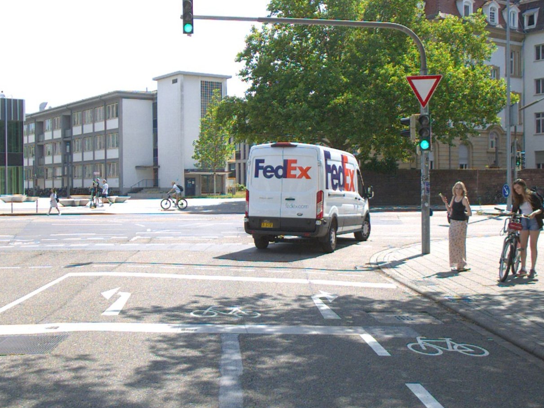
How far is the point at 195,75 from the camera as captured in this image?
77.9 meters

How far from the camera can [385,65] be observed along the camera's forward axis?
45229mm

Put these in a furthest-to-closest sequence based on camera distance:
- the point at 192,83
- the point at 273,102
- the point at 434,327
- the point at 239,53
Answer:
the point at 192,83 → the point at 239,53 → the point at 273,102 → the point at 434,327

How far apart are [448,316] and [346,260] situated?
710 cm

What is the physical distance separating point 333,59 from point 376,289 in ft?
127

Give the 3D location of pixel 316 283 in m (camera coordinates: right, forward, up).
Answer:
(0.74, 12.01, -1.25)

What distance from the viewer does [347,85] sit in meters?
46.4

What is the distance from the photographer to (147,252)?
17332mm

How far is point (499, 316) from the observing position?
8923 mm

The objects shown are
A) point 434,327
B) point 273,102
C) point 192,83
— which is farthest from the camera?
point 192,83

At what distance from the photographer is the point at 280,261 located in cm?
1564

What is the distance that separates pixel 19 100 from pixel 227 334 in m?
73.2

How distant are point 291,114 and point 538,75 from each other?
3522 centimetres

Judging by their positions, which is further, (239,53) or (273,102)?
(239,53)

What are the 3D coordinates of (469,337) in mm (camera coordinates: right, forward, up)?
(2096, 7837, -1353)

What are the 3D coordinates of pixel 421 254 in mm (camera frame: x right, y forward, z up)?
(3458, 17063, -1120)

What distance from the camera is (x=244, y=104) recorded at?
50228 mm

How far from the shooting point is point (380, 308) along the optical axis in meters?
9.73

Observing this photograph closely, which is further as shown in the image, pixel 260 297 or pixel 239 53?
pixel 239 53

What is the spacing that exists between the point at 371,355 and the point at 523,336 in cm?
192

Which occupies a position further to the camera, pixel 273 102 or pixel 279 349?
pixel 273 102

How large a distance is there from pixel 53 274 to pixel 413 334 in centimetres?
754

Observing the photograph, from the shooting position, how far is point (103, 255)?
1675cm
